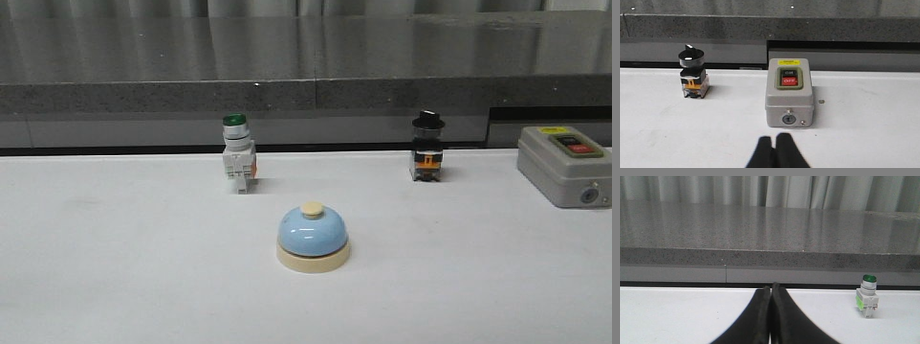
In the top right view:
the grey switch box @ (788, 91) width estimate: 2.2 inches.
